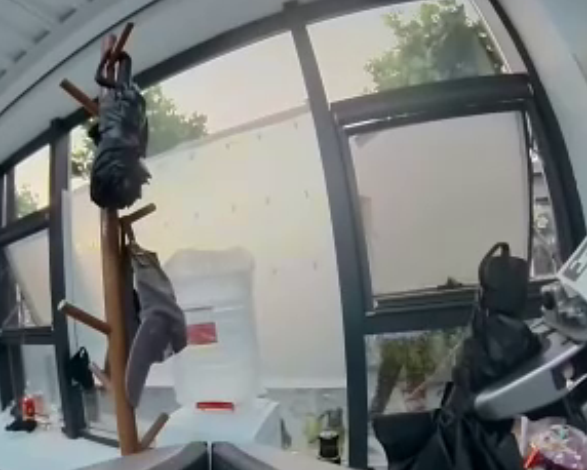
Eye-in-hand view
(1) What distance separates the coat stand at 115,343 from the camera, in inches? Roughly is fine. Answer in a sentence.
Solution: The coat stand at 115,343 lies at roughly 15 inches from the camera.
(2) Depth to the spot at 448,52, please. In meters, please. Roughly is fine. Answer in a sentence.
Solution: In camera coordinates, the spot at 448,52 has a depth of 1.38 meters.
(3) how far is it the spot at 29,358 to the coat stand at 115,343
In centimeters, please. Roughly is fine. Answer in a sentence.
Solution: Going straight from the spot at 29,358 to the coat stand at 115,343 covers 224 centimeters.
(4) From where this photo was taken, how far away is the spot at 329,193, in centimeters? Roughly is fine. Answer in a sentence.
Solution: Measured from the camera, the spot at 329,193 is 124 centimeters away.
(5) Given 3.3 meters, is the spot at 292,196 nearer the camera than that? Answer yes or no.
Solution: Yes.
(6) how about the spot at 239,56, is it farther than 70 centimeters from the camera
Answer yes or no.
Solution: Yes.
